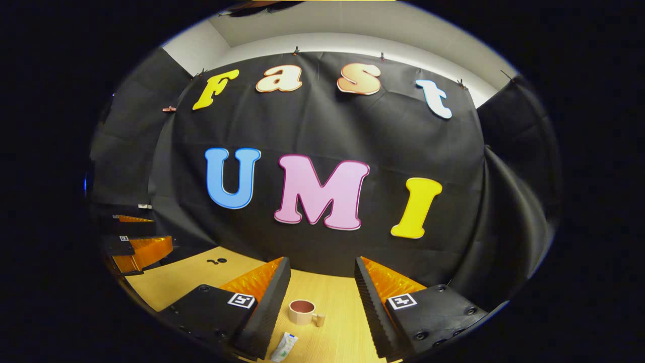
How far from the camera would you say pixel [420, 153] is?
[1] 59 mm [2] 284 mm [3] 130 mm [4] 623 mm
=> 4
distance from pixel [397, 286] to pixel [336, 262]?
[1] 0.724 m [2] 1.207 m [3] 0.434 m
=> 1
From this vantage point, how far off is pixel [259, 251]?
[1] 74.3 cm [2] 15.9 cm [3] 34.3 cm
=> 1
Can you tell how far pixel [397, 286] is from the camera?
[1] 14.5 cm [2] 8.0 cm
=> 2
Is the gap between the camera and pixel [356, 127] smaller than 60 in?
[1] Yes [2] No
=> 1
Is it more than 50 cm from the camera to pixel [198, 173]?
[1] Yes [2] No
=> 1
